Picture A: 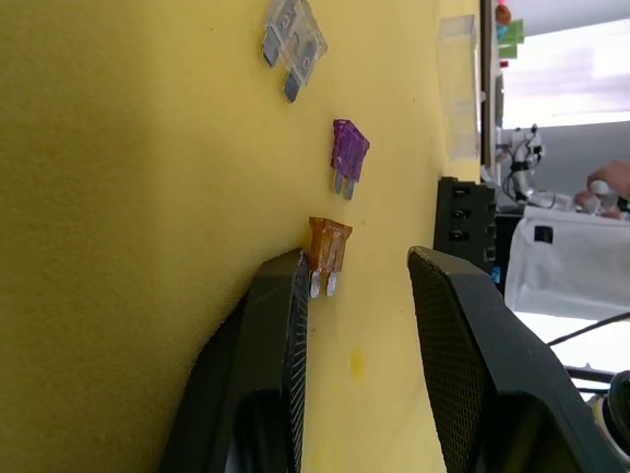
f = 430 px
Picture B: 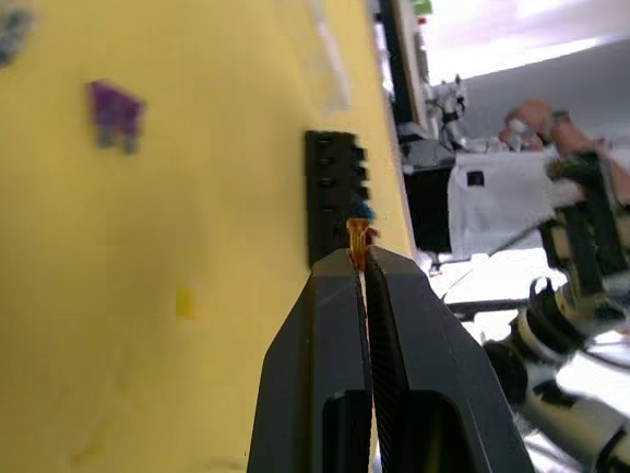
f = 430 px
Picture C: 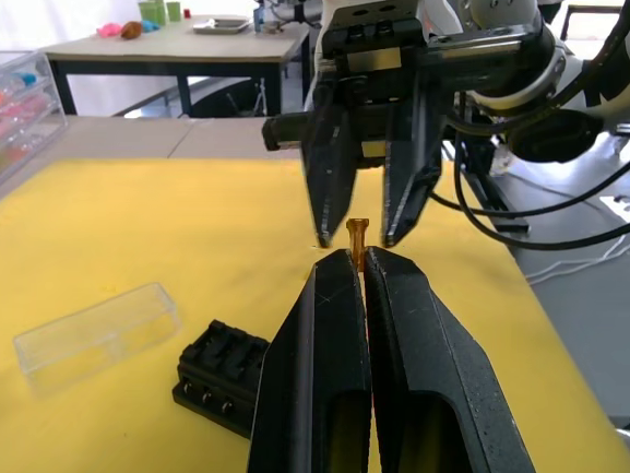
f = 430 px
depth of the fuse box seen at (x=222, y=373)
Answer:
22.2 cm
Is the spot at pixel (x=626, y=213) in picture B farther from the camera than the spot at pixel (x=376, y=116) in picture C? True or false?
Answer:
True
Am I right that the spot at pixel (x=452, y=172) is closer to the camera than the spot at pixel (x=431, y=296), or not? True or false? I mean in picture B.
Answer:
False
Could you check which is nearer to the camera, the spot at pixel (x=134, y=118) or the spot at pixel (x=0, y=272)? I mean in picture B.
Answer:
The spot at pixel (x=0, y=272)
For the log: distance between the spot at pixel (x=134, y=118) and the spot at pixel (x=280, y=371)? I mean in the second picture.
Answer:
10.8 cm
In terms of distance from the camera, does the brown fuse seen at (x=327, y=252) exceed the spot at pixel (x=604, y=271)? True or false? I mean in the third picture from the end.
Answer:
False
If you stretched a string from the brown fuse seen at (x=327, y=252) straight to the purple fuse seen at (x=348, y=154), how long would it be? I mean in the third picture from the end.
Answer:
3.1 cm
